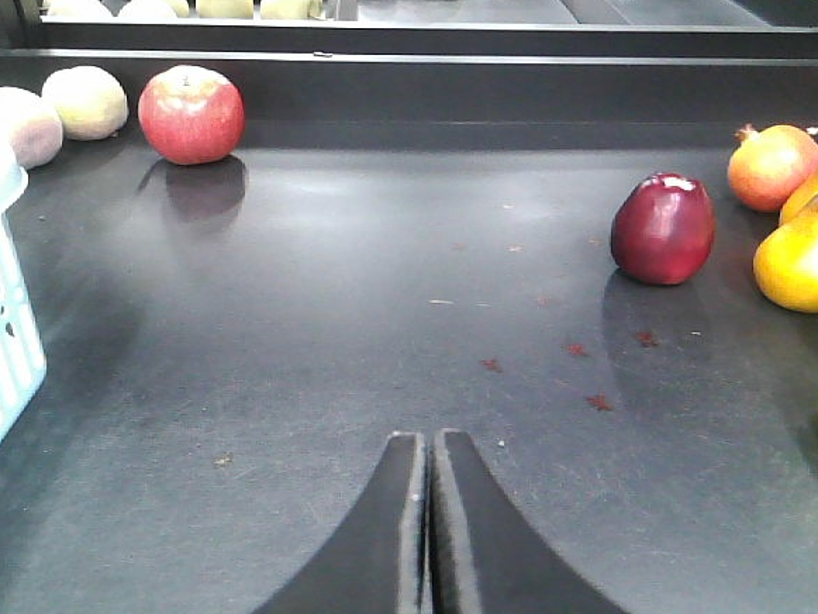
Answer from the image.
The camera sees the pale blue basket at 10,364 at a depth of 15.9in.
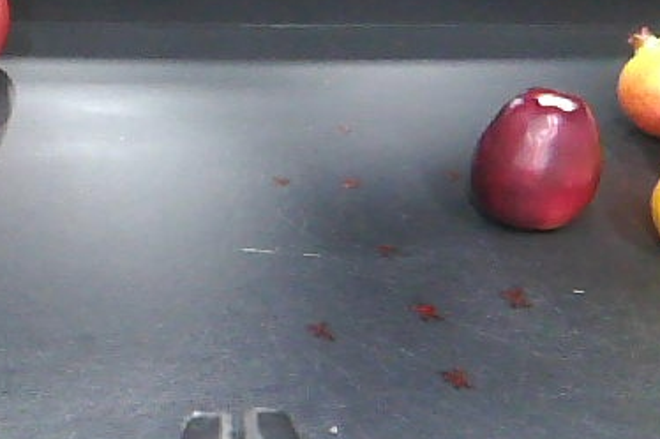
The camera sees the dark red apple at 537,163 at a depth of 20.7in.
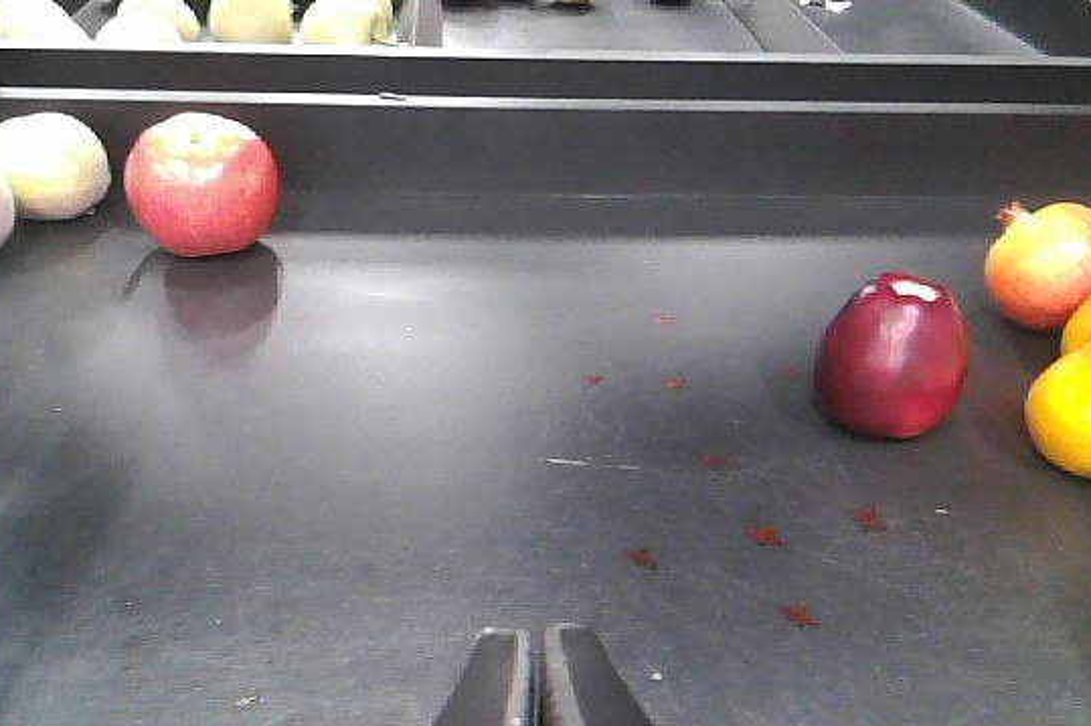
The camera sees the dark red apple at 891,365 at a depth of 20.4in.
